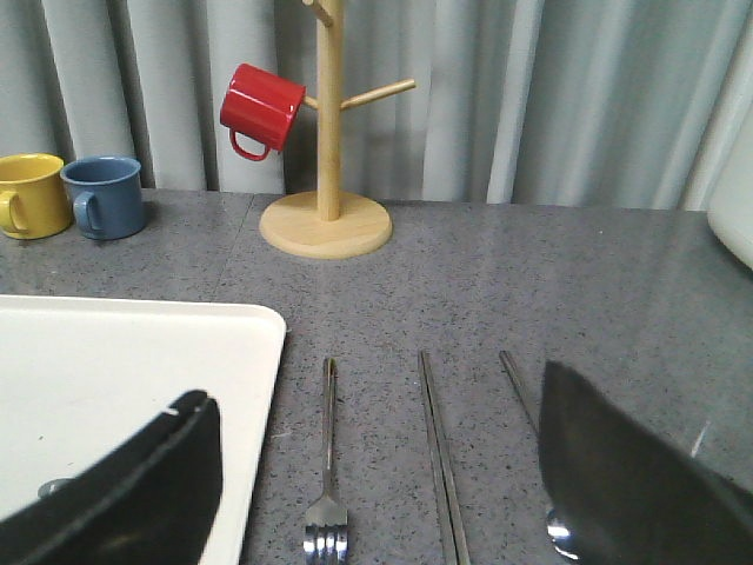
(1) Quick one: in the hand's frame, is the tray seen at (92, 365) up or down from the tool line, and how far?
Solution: Down: 15.4 centimeters
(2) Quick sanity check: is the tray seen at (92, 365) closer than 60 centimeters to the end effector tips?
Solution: Yes
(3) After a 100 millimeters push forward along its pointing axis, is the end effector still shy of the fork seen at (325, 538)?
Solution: Yes
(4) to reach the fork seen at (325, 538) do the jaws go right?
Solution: No
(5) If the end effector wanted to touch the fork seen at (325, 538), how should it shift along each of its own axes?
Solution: Left: 3.1 centimeters, down: 18.6 centimeters, forward: 15.6 centimeters
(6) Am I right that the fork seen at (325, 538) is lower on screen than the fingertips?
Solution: Yes
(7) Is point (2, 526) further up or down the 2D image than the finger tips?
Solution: Down
